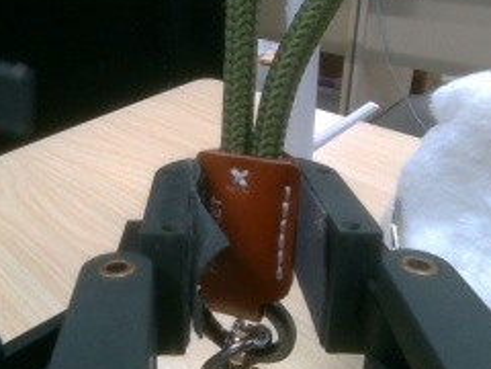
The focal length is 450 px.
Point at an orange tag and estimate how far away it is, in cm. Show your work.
Pixel: (248, 191)
Edge pixels: (240, 315), (250, 156)
Size in the image = sqrt((250 - 240)**2 + (315 - 156)**2) = 159 px
Real size ~ 3.3 cm
Distance from the camera = focal length * real size / size in the image = 450 * 3.3 / 159 = 9.3 cm
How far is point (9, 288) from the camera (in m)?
0.313
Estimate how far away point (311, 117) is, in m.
0.287
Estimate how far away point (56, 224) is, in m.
0.373
